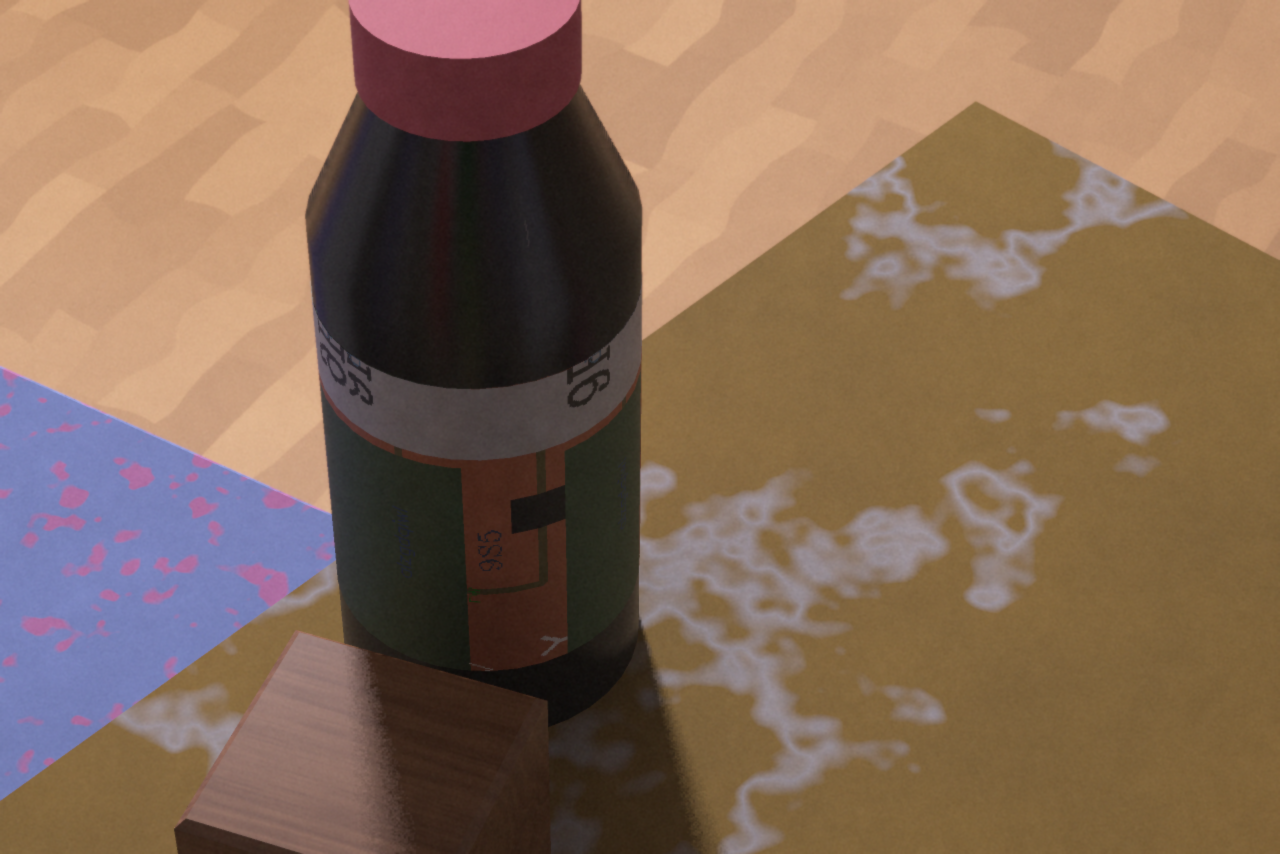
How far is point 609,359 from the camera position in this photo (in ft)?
1.325

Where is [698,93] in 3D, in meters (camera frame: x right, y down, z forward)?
(0.042, -0.238, 2.098)

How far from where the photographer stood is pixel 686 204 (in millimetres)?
2007

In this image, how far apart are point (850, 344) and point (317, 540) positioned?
10.0 cm

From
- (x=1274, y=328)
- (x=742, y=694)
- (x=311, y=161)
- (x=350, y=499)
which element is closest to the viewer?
(x=350, y=499)

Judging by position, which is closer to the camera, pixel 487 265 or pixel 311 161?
pixel 487 265

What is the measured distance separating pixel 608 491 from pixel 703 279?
60.37 inches

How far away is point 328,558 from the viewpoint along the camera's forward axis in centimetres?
47.2

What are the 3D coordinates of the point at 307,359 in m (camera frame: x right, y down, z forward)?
(-0.213, -0.043, 1.890)

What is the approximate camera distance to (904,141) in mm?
2059

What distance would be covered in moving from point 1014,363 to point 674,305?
1.427m

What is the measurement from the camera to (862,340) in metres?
0.510

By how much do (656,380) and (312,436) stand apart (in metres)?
1.352

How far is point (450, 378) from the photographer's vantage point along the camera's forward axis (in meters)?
0.394

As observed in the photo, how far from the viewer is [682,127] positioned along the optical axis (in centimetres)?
206.9

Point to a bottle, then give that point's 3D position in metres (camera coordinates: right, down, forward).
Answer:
(481,351), at (-0.021, -0.010, 0.390)

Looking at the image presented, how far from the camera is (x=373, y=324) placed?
0.392 metres

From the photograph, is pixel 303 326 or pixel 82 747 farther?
pixel 303 326
